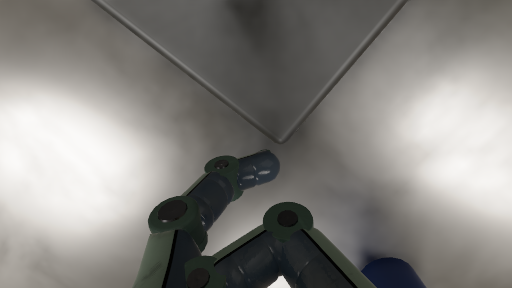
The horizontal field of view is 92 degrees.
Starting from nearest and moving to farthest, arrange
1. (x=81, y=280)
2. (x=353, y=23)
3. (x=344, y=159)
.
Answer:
(x=353, y=23)
(x=344, y=159)
(x=81, y=280)

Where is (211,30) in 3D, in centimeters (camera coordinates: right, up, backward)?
(-1.5, 3.8, -8.5)

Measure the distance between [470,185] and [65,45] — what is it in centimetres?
17.0

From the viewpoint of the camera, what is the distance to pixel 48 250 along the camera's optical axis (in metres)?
0.126

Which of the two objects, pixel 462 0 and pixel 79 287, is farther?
pixel 79 287

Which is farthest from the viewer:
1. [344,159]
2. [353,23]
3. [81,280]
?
[81,280]

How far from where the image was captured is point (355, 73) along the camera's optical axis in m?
0.093

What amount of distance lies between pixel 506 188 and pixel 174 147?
137mm

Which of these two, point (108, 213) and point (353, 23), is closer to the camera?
point (353, 23)

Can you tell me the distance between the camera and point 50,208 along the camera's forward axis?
0.119 metres

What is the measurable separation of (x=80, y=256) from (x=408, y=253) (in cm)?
15.8

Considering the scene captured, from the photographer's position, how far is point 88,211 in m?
0.118

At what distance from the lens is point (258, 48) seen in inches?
3.35

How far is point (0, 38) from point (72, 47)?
29 mm

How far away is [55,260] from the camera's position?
128 mm

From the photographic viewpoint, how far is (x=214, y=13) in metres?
0.083

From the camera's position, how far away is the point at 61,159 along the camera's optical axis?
111 mm

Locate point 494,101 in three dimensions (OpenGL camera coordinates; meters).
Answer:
(0.088, 0.016, -0.092)

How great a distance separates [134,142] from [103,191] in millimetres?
30

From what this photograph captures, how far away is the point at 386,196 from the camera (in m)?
0.105

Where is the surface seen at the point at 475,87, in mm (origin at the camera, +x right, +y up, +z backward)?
(80, 21, -91)

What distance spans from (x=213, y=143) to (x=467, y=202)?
0.108 meters
